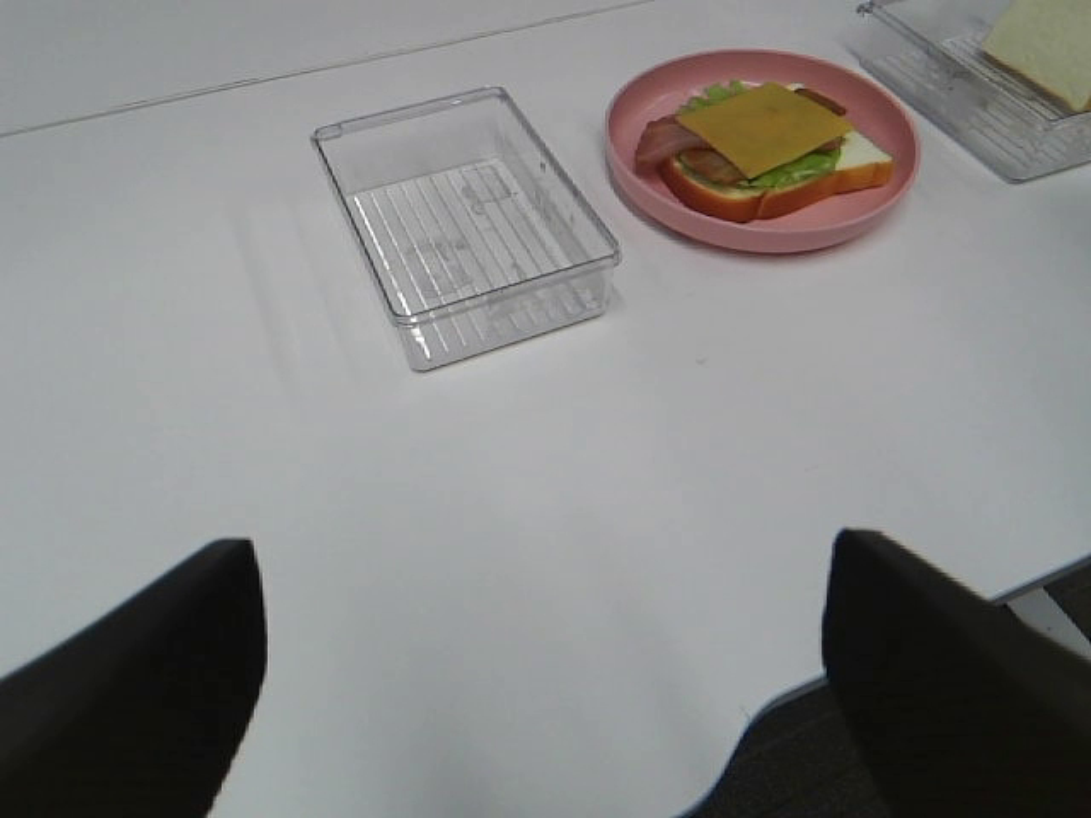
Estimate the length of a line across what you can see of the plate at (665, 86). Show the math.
Real span: about 20.5 cm
Edges: (606, 151), (917, 151)
Span in pixels = 917 - 606 = 311 px
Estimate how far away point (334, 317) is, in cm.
50.2
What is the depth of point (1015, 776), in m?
0.078
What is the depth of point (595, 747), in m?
0.342
